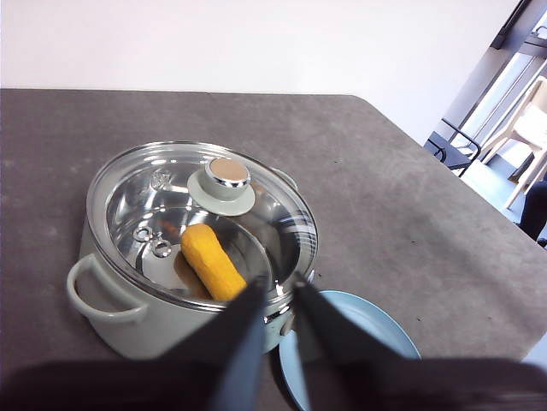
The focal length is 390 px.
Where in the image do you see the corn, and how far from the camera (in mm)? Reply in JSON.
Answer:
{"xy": [212, 261], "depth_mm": 437}

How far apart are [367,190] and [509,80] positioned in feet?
7.955

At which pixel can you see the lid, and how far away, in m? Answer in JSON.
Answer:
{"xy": [172, 184], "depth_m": 0.457}

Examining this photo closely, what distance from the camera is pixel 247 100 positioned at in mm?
935

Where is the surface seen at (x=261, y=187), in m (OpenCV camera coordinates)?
(-0.023, -0.024, 0.488)

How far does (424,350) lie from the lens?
0.545 m

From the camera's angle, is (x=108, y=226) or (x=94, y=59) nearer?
(x=108, y=226)

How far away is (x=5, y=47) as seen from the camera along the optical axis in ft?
2.050

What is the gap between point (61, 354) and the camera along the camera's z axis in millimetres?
388

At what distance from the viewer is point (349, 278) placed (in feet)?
1.977

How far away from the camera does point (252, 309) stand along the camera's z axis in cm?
10.1

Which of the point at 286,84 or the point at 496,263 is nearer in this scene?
the point at 496,263

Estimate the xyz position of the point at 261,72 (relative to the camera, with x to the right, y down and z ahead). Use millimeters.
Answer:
(-44, -327, 952)

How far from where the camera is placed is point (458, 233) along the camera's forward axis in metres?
0.805

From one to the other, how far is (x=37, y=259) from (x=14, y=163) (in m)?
0.180

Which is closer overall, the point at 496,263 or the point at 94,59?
the point at 94,59

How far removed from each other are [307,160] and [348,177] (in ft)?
0.311

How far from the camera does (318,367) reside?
0.295ft

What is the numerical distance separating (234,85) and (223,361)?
921 millimetres
